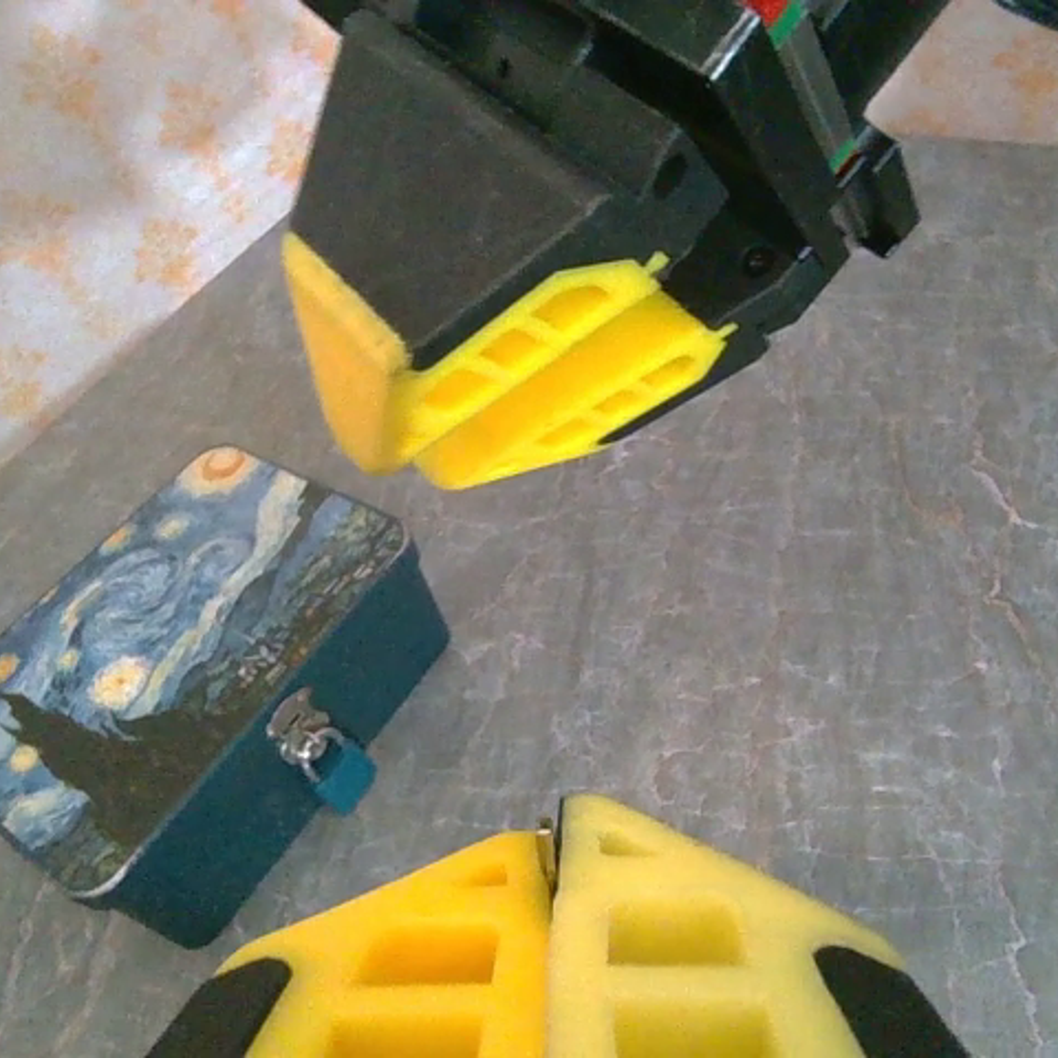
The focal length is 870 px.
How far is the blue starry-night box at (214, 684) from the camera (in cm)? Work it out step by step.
Physical size ≈ 17.3 cm
Edges: (28, 859), (392, 518)
Apparent size = √((392 - 28)² + (859 - 518)²) = 499 px
Depth = focal length × physical size / apparent size = 870 × 17.3 / 499 = 30.2 cm
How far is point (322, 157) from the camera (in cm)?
13.2
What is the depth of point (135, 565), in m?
0.363
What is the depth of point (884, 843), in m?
0.314
